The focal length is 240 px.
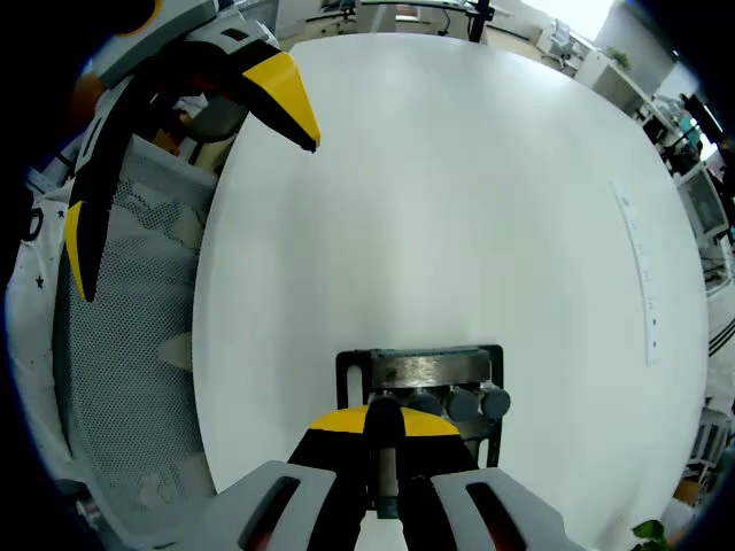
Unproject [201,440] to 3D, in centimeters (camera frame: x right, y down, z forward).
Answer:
(-20.7, 17.3, 18.9)

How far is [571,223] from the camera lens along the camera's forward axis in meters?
0.214

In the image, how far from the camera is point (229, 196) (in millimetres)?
223

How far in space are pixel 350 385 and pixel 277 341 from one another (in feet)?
0.237

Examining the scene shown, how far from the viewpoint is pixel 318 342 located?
0.192 meters

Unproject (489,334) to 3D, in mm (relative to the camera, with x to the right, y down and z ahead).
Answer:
(96, 37, 192)

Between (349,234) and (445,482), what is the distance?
19.5 cm

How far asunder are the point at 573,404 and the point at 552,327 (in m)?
0.093

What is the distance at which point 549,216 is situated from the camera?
21.5cm

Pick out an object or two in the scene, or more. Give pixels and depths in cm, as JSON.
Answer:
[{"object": "vise", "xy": [420, 371], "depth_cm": 14.4}]

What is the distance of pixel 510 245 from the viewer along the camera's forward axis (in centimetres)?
20.8

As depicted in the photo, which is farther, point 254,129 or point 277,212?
point 254,129

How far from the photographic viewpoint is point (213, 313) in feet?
0.648

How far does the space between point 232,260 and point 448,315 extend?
0.208 meters

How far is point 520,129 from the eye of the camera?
244 mm

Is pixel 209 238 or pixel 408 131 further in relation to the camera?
pixel 408 131

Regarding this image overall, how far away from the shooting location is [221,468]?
16.5cm

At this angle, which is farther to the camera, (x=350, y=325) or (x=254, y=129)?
(x=254, y=129)
